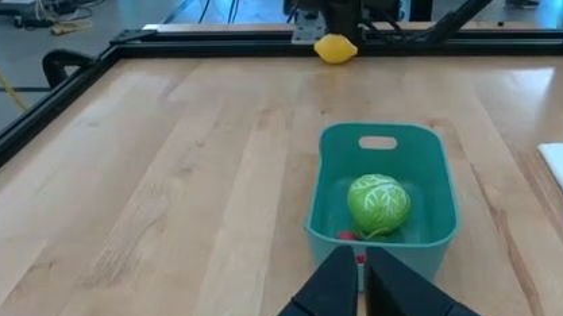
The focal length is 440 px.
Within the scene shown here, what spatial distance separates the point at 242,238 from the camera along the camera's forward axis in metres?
0.35

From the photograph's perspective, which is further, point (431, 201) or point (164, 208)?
point (164, 208)

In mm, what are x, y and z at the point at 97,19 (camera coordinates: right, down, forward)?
(-1450, -1094, 3717)

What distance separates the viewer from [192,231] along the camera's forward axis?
0.37 m

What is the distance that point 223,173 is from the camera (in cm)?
43.6

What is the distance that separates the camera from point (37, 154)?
49.4 cm

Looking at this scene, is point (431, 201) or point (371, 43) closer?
point (431, 201)

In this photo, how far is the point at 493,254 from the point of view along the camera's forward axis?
315mm

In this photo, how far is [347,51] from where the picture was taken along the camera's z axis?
2.123 ft

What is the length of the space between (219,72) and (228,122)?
0.16m

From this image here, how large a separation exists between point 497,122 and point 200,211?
34.2 centimetres

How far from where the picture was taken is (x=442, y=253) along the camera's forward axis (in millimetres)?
266

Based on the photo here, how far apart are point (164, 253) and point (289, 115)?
0.24m

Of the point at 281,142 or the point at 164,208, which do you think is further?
the point at 281,142

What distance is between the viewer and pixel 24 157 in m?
0.49

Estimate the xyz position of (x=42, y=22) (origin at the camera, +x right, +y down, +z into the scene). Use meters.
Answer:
(-1.913, -1.084, 3.794)

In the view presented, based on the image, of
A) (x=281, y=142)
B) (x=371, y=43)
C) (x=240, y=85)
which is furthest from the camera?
(x=371, y=43)

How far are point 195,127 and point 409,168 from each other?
0.26m

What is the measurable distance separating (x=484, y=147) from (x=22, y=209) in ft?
1.47

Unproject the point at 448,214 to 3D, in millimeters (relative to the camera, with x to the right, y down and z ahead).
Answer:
(119, 40, 298)

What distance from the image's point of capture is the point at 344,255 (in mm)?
97

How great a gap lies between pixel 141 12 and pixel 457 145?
12.625 ft

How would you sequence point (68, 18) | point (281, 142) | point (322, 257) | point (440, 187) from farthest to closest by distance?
1. point (68, 18)
2. point (281, 142)
3. point (440, 187)
4. point (322, 257)
